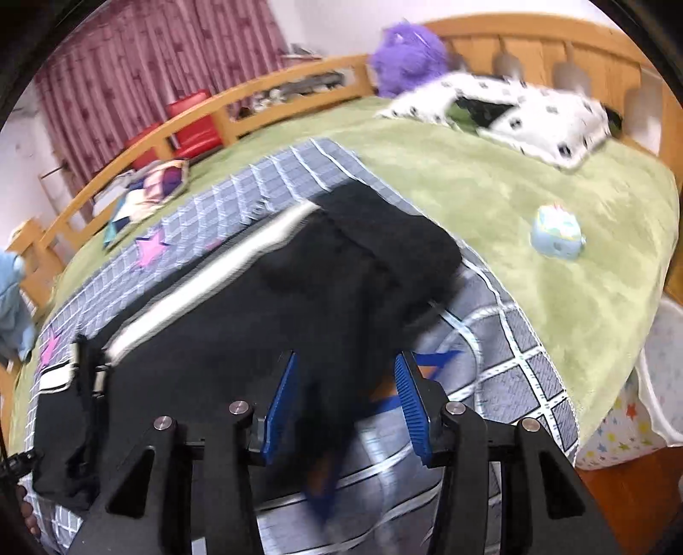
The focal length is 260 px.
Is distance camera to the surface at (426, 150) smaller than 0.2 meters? No
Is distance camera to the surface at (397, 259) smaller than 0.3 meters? Yes
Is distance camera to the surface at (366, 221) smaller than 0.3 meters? Yes
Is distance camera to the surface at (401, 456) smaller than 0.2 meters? Yes
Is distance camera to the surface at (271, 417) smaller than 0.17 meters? Yes
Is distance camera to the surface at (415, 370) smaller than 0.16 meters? Yes
